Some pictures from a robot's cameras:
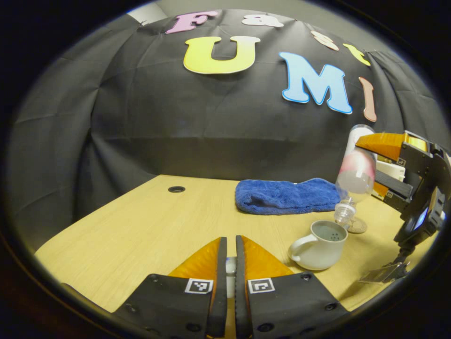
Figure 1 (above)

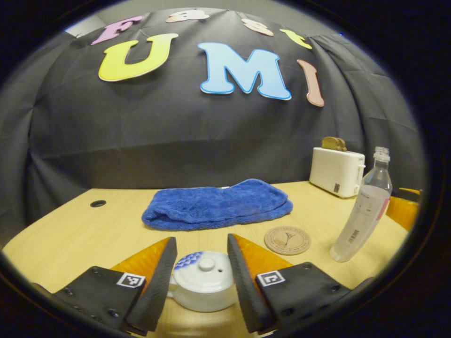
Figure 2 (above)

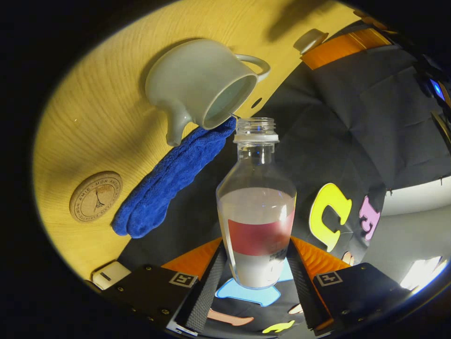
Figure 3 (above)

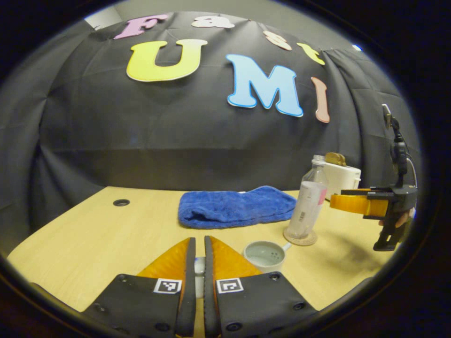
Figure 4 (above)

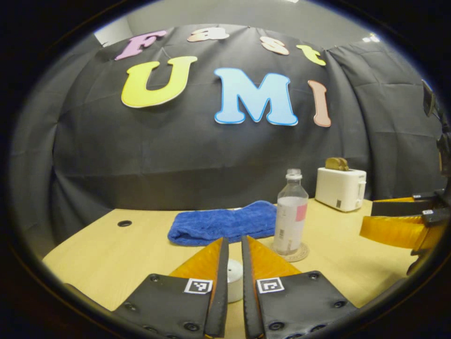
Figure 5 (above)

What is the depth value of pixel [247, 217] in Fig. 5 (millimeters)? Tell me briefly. Around 442 mm.
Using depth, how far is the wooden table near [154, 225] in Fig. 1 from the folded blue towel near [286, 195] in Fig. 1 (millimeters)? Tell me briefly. Approximately 353 mm.
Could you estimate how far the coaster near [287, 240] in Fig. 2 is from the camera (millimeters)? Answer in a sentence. The depth is 244 mm.
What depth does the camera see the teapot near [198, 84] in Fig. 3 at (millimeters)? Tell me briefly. About 82 mm.
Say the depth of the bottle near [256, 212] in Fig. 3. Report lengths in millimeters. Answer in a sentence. It's about 83 mm away.
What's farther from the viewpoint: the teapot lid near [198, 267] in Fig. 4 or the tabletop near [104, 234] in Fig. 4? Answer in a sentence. The tabletop is the more distant one.
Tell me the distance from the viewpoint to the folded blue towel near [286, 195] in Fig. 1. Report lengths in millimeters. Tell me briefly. Roughly 396 mm from the viewpoint.
